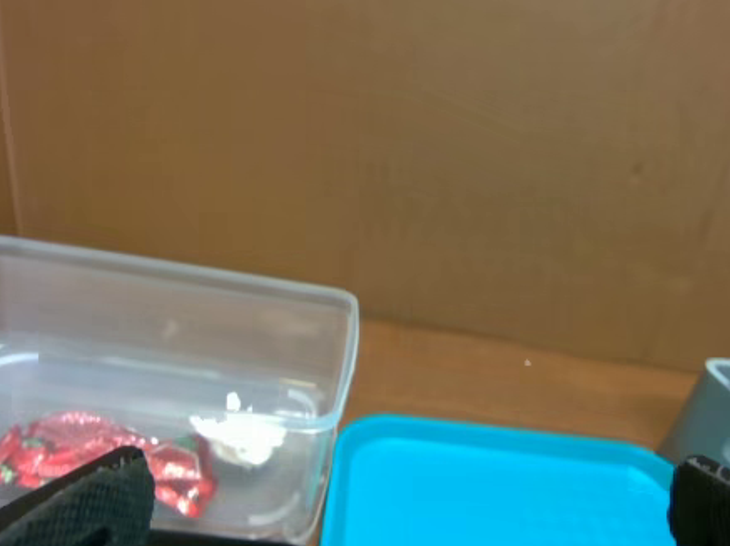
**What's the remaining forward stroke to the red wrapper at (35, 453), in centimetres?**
18.5 centimetres in the pointing direction.

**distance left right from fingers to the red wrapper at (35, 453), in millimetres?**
Estimate: 238 millimetres left.

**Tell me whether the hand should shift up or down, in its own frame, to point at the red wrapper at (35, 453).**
Move down.

